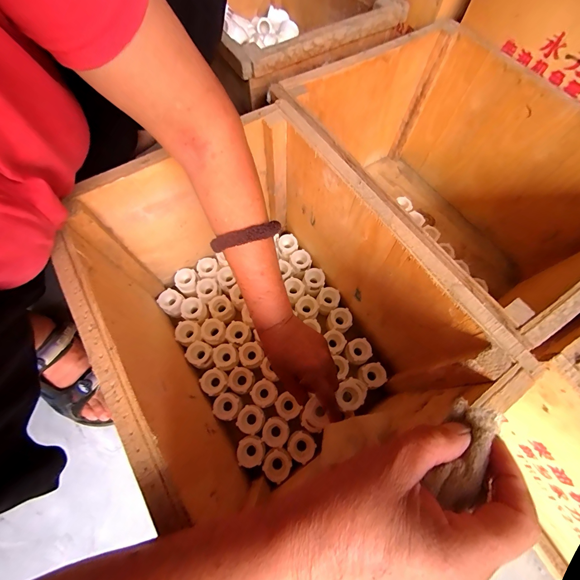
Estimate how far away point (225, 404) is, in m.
0.40
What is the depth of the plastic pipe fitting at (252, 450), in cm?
39.3
